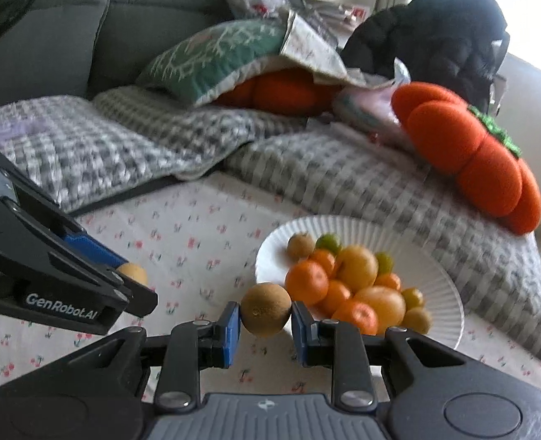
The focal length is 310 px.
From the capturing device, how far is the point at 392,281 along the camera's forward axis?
286 millimetres

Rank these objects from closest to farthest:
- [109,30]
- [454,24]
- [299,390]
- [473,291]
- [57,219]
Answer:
[57,219], [299,390], [473,291], [109,30], [454,24]

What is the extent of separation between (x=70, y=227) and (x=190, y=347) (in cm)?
11.8

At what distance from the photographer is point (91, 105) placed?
25.95 inches

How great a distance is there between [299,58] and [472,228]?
17.87 inches

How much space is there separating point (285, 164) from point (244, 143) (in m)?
0.095

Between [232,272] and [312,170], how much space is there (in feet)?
0.667

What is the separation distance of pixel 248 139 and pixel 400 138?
0.304 meters

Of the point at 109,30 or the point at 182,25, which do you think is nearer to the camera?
the point at 109,30

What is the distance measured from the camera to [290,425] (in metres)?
0.048

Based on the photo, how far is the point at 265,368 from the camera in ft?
0.748

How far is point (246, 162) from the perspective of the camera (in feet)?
1.569

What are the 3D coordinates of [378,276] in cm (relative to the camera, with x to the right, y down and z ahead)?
(11.0, 5.6, 29.6)

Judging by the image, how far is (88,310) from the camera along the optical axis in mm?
89

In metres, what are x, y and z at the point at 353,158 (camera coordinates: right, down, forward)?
(0.132, -0.100, 0.478)

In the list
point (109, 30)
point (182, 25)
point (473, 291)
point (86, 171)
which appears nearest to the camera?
point (473, 291)

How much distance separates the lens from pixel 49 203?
0.138 m

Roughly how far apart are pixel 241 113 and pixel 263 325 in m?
0.489

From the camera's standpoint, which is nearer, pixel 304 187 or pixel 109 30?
pixel 304 187

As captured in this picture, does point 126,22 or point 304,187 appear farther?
point 126,22

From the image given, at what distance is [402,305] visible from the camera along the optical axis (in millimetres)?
245

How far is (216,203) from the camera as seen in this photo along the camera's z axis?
420 millimetres

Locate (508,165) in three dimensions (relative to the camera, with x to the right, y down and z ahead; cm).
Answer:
(36.7, -8.9, 36.7)
